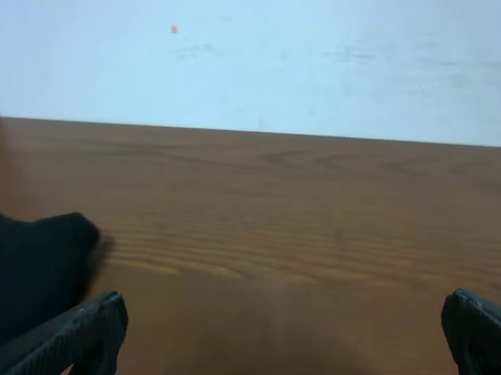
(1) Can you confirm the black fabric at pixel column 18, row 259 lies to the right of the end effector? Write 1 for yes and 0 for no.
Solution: 0
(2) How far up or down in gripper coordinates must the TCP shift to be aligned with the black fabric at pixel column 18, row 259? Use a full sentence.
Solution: The up/down move of the end effector in its own frame that lines it up with the black fabric at pixel column 18, row 259 is 101 mm down.
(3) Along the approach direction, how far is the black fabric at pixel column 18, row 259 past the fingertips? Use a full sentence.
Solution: Projected onto the approach axis, the distance from the fingertips to the black fabric at pixel column 18, row 259 comes to 148 mm.
